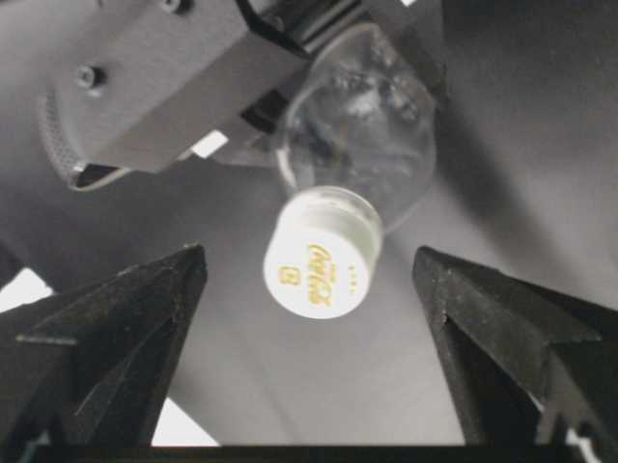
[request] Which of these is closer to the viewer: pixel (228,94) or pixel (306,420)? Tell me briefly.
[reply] It looks like pixel (228,94) is nearer.
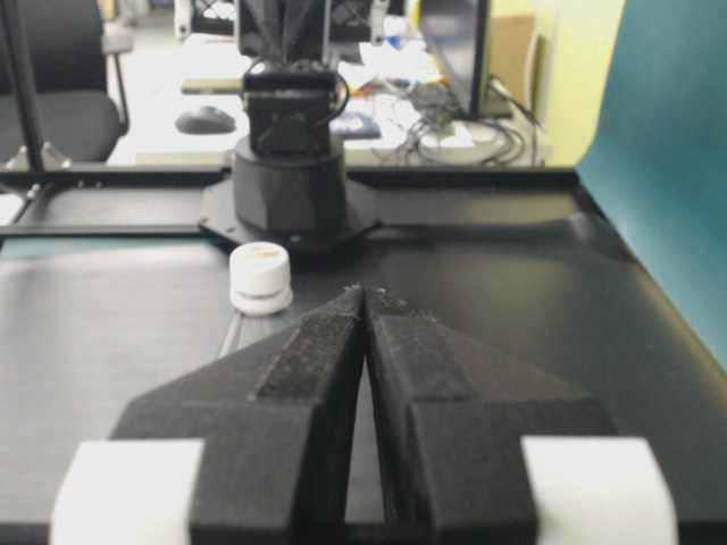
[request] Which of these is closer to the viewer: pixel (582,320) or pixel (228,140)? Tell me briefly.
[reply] It looks like pixel (582,320) is nearer.
